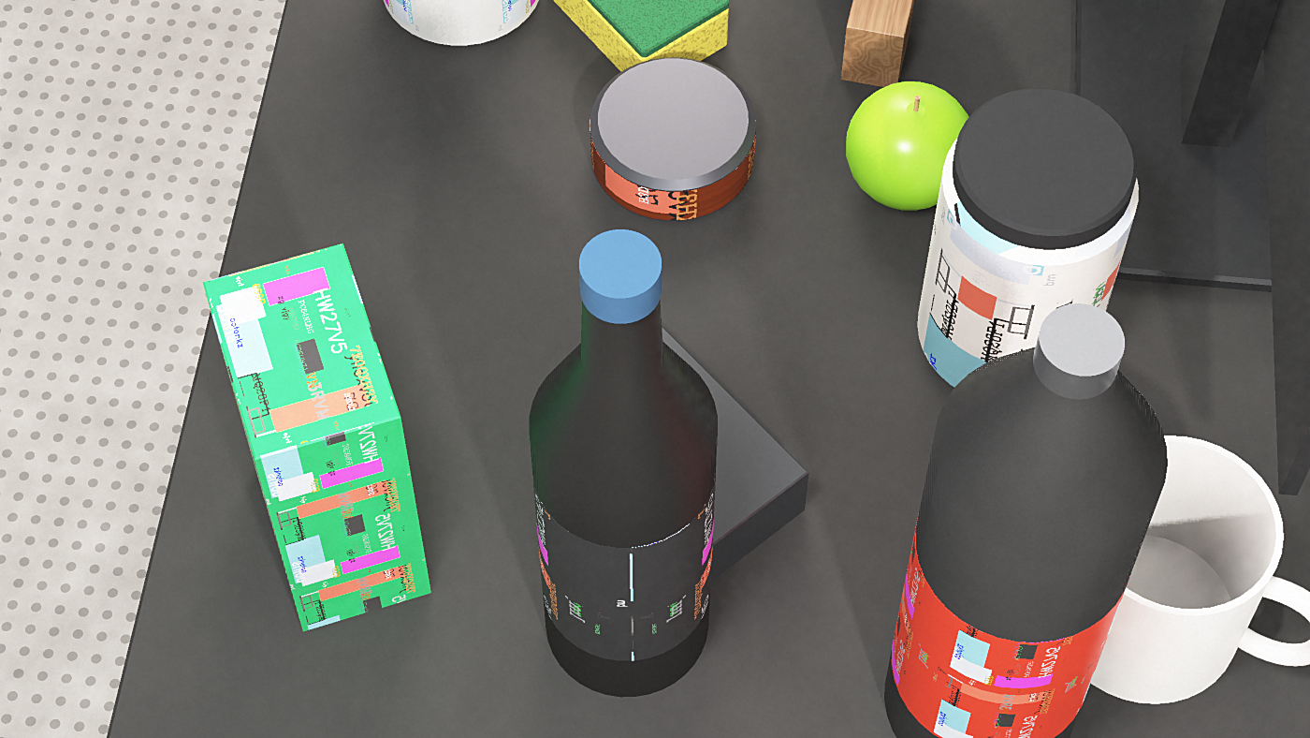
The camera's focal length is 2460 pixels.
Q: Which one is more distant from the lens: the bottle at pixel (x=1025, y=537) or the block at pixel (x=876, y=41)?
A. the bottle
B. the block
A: B
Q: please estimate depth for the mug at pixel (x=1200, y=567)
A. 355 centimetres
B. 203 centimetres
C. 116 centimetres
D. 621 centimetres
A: C
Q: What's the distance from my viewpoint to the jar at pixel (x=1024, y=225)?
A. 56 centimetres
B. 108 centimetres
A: B
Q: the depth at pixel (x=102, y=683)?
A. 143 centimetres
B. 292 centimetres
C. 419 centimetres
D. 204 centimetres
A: D
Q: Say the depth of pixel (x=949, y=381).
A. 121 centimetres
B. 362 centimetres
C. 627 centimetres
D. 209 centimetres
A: A
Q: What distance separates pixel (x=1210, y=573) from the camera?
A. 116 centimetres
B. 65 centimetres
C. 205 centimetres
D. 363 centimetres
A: A
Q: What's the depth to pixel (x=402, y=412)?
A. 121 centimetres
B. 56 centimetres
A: A
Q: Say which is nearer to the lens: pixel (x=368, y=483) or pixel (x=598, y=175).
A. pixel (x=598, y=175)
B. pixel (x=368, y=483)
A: B
